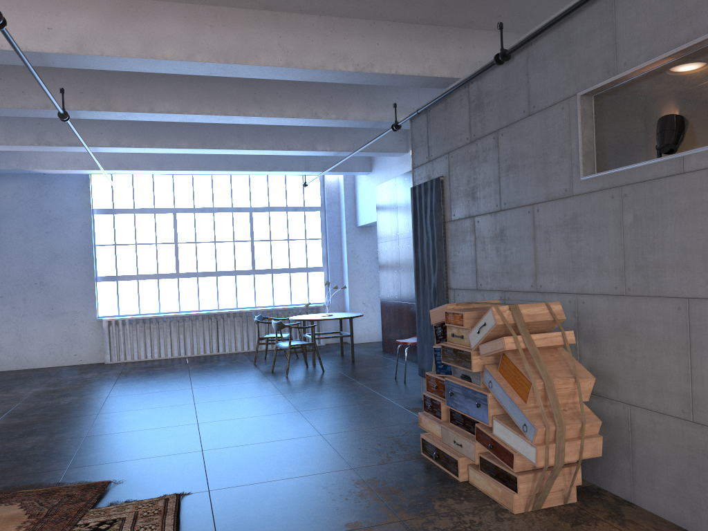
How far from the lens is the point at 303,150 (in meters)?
9.55

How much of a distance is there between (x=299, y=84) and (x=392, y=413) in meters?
4.11

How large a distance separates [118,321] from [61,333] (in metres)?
1.08

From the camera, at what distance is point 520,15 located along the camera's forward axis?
234 inches

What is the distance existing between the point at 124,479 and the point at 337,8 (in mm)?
4435

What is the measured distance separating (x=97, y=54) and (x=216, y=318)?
26.2ft

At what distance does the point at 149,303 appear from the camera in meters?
12.3

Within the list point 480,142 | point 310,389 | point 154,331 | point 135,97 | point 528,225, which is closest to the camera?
point 528,225

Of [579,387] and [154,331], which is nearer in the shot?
[579,387]

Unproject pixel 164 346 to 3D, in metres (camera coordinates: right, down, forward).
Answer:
(-4.25, 1.32, 12.06)

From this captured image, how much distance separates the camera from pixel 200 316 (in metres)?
12.2

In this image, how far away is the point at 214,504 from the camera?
4.23m

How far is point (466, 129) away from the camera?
5847 mm

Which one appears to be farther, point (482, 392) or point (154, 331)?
point (154, 331)

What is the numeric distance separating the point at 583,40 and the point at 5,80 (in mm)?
5873

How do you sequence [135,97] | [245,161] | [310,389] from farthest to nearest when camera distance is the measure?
1. [245,161]
2. [310,389]
3. [135,97]

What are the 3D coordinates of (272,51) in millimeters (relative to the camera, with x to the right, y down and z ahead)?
(-982, -2076, 5590)

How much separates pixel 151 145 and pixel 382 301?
16.3 ft

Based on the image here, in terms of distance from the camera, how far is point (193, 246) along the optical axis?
12545 mm

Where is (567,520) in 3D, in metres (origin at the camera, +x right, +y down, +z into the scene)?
(1.14, 1.46, 3.71)

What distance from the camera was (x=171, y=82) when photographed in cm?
704

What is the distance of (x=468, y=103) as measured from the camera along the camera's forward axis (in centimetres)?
578

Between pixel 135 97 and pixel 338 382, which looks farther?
pixel 338 382
